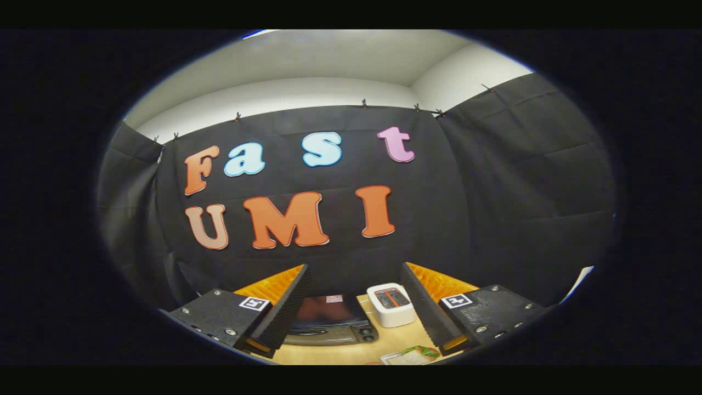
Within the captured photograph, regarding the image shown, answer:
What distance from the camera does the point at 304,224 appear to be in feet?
2.615

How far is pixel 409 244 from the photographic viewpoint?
87.9cm

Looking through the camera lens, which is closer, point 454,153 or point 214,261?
point 214,261

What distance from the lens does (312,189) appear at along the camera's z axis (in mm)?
839

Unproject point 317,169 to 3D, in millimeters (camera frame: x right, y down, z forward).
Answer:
(-188, -198, 860)

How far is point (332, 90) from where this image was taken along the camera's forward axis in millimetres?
1626

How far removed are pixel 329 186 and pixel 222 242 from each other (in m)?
0.651

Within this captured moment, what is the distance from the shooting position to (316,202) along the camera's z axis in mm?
823

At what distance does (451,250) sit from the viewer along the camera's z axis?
0.917 metres

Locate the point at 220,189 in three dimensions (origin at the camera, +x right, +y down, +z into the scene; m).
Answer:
(-0.717, -0.092, 0.750)

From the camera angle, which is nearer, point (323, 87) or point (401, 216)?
point (401, 216)

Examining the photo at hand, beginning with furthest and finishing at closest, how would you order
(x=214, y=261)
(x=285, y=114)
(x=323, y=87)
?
(x=323, y=87)
(x=285, y=114)
(x=214, y=261)

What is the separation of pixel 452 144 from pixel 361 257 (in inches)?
40.91

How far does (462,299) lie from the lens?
0.238 ft

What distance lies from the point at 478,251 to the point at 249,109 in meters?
2.422

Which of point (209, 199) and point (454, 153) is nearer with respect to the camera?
point (209, 199)

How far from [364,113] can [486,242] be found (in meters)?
1.182

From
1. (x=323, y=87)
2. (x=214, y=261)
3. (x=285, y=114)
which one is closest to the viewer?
(x=214, y=261)

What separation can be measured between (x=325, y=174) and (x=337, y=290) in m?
0.648

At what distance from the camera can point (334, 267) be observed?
788 millimetres

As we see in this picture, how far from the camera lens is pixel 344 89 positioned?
1.667 meters

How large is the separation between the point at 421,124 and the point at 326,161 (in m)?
0.720

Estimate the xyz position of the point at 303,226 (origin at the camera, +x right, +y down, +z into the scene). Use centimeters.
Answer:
(-24.2, 11.6, 79.4)
